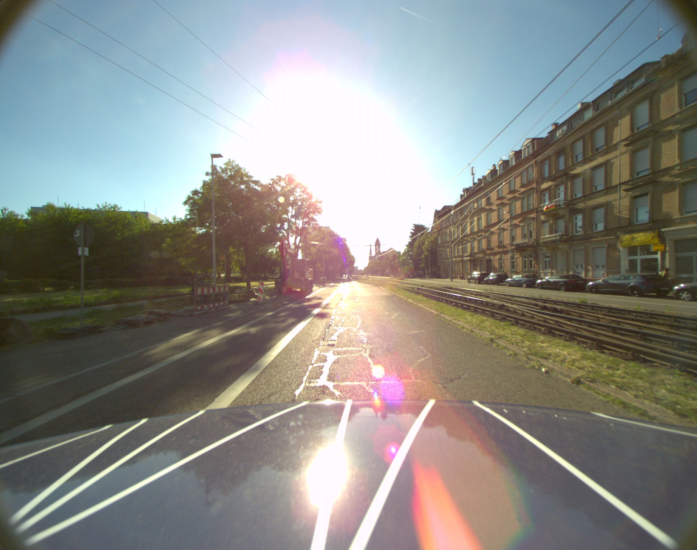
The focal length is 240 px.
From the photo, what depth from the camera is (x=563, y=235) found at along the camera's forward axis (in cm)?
2912

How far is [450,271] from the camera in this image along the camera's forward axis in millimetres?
56842

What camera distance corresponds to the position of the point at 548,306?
31.3 ft

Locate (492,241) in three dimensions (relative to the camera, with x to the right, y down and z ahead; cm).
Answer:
(2287, -587, 3913)

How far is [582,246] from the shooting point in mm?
23691

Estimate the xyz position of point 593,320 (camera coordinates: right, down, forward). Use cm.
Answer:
(746, 132, 748)

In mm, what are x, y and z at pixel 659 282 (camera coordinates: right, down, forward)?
(18602, 291, 14696)

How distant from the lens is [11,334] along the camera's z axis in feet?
18.0

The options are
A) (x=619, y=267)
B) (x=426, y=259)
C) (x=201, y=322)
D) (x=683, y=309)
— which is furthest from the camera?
(x=426, y=259)

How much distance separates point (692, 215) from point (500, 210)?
73.0 feet

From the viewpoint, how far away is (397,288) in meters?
22.9

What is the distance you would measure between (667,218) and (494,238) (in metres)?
21.5

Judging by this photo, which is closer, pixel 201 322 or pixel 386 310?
pixel 201 322

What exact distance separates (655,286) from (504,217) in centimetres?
2364

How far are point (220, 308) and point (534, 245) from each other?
3420cm

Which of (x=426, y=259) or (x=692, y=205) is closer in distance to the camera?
(x=692, y=205)

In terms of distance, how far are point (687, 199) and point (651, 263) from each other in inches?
232

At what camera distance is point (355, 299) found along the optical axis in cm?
1613

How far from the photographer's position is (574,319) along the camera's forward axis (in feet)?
26.5

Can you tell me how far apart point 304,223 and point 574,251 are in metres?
33.7

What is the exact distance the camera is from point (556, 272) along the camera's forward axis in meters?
26.9

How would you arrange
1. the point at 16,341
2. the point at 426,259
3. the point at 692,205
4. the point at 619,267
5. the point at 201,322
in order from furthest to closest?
the point at 426,259
the point at 619,267
the point at 692,205
the point at 201,322
the point at 16,341

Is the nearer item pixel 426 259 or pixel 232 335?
pixel 232 335
